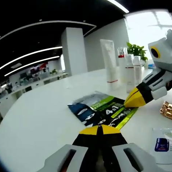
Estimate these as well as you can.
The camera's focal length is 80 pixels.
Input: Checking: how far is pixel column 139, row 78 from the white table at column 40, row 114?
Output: 391 millimetres
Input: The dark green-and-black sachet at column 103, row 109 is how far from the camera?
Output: 158 millimetres
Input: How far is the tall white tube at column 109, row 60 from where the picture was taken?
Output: 244 millimetres
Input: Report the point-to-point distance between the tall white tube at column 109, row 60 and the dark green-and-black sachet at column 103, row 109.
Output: 168 millimetres
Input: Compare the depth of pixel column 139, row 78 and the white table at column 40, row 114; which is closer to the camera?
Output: the white table at column 40, row 114
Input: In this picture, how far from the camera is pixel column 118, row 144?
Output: 53 millimetres
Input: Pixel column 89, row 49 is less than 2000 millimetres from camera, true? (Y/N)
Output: N
